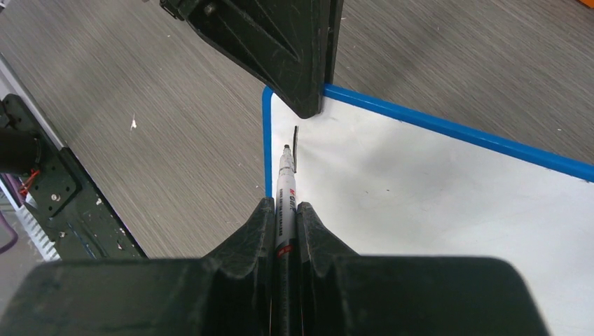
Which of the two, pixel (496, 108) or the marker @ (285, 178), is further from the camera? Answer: Pixel (496, 108).
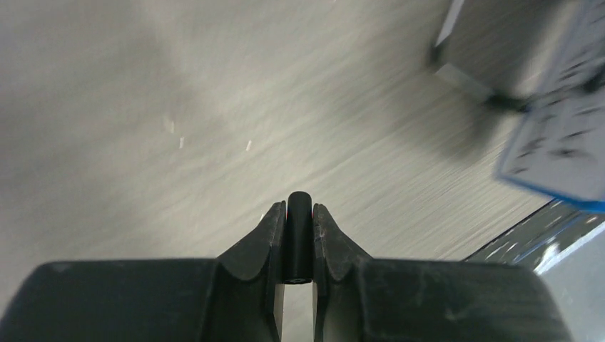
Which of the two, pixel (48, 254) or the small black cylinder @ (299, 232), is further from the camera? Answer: Pixel (48, 254).
